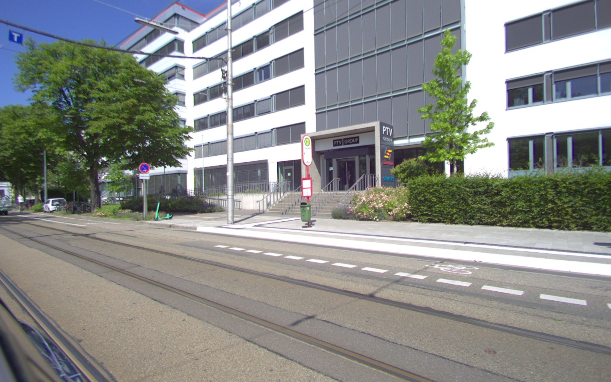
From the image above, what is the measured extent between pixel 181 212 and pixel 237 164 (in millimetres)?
9151

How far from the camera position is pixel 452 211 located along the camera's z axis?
1215cm

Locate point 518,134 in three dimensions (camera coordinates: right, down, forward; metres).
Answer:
(11.56, -2.94, 17.44)

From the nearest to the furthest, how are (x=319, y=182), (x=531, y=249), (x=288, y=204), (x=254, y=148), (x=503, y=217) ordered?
1. (x=531, y=249)
2. (x=503, y=217)
3. (x=288, y=204)
4. (x=319, y=182)
5. (x=254, y=148)

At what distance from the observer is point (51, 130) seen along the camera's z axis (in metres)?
23.9

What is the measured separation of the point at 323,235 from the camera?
10.3 meters

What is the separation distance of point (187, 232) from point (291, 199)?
24.2ft

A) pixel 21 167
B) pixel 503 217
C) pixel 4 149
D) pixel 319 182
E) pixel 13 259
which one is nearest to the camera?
pixel 13 259

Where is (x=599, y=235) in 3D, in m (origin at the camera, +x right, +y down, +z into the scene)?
(8.01, 1.18, 8.80)

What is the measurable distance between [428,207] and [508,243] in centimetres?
485

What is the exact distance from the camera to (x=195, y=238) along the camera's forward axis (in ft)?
37.5

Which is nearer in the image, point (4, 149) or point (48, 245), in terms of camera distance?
point (48, 245)

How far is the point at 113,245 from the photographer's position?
9712 mm

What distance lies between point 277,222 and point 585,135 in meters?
18.0

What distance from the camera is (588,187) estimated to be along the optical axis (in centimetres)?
963

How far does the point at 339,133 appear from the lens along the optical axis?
21725 millimetres

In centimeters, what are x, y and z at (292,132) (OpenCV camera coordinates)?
(-114, -497, 2786)

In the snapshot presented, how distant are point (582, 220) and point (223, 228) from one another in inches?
491

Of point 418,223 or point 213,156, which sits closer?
point 418,223

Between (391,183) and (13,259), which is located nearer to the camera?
(13,259)

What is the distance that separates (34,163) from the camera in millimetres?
37355

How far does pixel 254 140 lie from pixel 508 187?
24.1 meters

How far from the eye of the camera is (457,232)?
1004cm
